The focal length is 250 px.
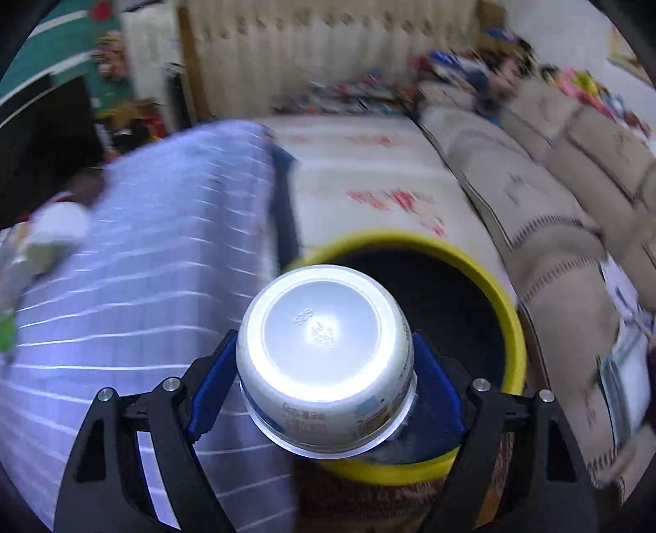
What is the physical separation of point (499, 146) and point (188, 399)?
145.1 centimetres

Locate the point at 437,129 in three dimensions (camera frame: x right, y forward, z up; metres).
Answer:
(0.719, 1.335, 0.894)

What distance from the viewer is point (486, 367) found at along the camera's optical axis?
19.7 cm

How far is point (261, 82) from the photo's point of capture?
2.009m

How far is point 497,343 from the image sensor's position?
0.641 ft

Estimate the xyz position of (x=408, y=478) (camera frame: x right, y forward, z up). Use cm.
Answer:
(5.4, 11.6, -13.8)

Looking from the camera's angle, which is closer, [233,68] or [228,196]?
[228,196]

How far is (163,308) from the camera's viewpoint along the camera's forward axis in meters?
0.151

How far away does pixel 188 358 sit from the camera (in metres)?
0.133

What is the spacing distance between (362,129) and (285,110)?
870 millimetres

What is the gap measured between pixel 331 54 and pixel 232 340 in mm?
2777

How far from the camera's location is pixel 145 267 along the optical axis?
0.173 m

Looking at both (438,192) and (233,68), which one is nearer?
(438,192)

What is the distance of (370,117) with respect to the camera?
1.872 meters

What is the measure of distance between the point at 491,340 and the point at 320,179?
3.723ft

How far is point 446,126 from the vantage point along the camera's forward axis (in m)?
1.234

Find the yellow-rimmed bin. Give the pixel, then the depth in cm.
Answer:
[515,328], 17.8 cm

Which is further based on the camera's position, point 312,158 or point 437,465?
point 312,158
